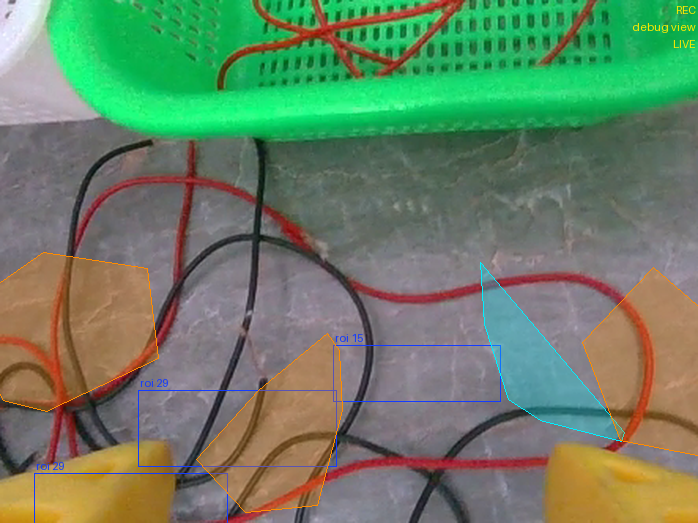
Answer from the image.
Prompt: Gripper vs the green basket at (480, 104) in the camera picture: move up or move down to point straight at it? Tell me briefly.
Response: Up.

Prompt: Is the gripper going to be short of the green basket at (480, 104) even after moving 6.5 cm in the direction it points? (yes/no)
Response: Yes.

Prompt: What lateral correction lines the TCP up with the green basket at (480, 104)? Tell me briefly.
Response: 3.6 cm to the right, approximately.

